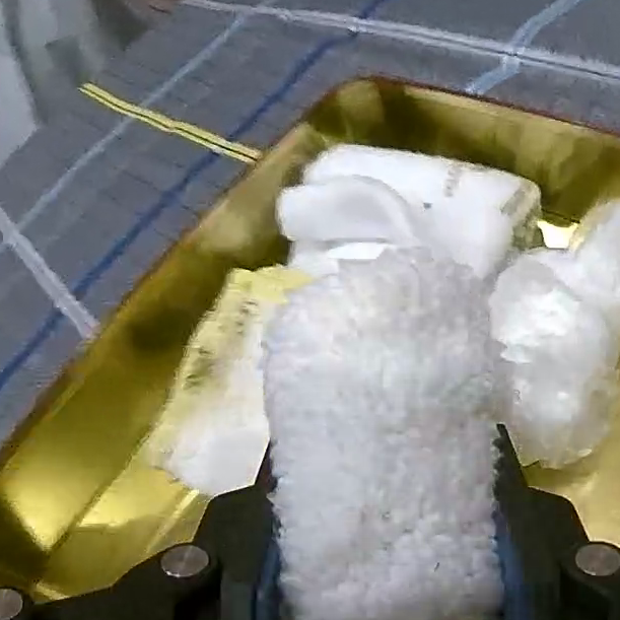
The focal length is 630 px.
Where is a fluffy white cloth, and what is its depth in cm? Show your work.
Location: (379, 355)
Edge pixels: (271, 449), (493, 439)
Apparent span = √((493 − 271)² + (449 − 439)²) = 222 px
Actual span ≈ 3.6 cm
Depth = focal length × actual span ÷ apparent span = 630 × 3.6 ÷ 222 = 10.2 cm
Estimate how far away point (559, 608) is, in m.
0.073
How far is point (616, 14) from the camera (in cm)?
27.6
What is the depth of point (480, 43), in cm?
29.2
